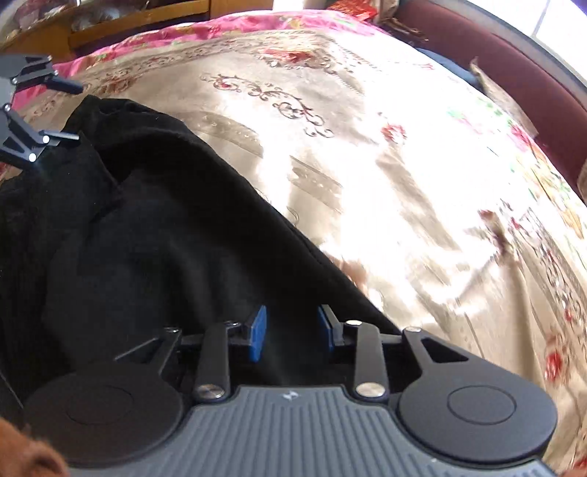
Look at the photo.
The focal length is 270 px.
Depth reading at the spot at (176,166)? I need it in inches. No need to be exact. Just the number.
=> 10
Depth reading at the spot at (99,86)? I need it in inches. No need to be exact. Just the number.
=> 13
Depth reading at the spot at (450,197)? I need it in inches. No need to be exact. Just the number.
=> 12
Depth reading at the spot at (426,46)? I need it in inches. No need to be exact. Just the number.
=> 47
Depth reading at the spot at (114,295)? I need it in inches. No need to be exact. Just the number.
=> 7
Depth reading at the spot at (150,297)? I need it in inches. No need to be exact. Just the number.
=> 7
